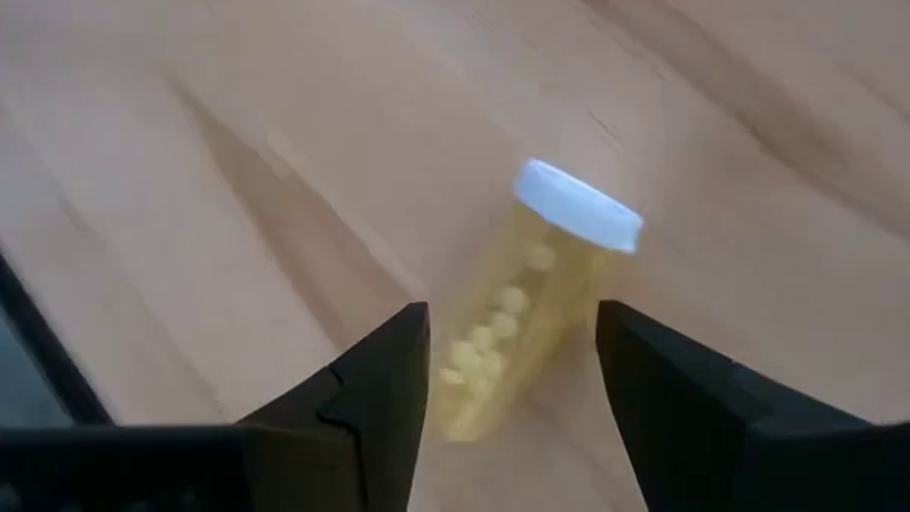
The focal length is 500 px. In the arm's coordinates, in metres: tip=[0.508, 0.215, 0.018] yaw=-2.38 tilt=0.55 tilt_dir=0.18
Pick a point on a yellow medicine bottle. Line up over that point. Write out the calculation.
Yellow medicine bottle: at (572, 228)
Where the gripper would land: (537, 311)
Error right in the image ~ 0.009 m
Error up in the image ~ 0.019 m
Image right, in the arm's axes = (cos(yaw), sin(yaw)) = (cos(-2.38), sin(-2.38)) = (-0.724, -0.690)
Image up, in the arm's axes = (-sin(yaw), cos(yaw)) = (0.690, -0.724)
Move = error right * image right + error up * image up = 0.009 * (-0.724, -0.690) + 0.019 * (0.690, -0.724) = (0.007, -0.020) m
New position = tip + move = (0.508, 0.215) + (0.007, -0.020) = (0.515, 0.195) m
Distance to move = sqrt(0.007**2 + (-0.020)**2) = 0.021 m
Lined up before the move (within 0.02 m)? 0.021 >= 0.02, so no
